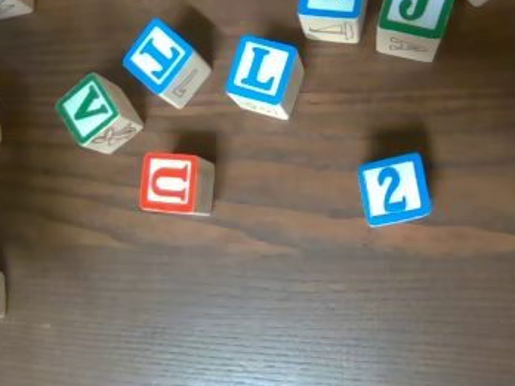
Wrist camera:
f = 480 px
Q: With the blue-bordered cube located at (397,200) as the goal, is the required motion of the block located at (163,62) to the left or to the right in the image?
A: Right
Q: Would a 90 millimetres gap between the fingers be too small for the block located at (163,62)?
A: No
Q: On screen, is the block located at (163,62) positioned down or up compared with the blue-bordered cube located at (397,200)?
A: Up
Q: Is the blue-bordered cube located at (397,200) narrow enough to fit between gripper fingers that open to 48 millimetres?
A: Yes
